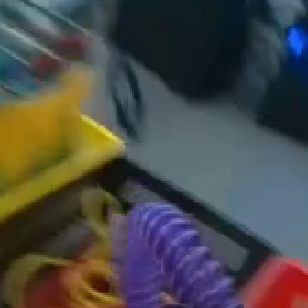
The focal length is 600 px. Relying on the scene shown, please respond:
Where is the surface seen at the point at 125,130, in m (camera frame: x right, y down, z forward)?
(-0.104, -0.078, 2.203)

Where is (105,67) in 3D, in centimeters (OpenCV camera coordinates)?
(-20.2, -35.3, 253.0)

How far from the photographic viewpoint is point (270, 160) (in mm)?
2276

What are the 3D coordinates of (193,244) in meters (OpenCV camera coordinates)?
(0.007, 0.017, 0.111)

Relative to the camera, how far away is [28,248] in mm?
288

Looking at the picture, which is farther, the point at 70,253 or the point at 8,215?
the point at 70,253

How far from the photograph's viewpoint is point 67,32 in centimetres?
31.0

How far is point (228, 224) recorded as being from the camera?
1.000ft

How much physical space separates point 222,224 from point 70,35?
0.123 meters

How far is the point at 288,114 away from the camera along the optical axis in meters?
2.370

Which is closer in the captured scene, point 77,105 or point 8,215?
point 8,215

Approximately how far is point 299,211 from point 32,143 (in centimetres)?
187.9

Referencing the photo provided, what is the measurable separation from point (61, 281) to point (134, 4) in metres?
2.289

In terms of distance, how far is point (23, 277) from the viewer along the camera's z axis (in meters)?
0.286

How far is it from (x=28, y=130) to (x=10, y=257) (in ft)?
0.199

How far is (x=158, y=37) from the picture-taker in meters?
2.457

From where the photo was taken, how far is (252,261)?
0.977 ft

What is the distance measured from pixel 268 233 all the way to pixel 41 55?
1720mm

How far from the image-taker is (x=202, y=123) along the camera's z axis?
7.763 ft

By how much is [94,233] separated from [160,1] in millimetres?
2163
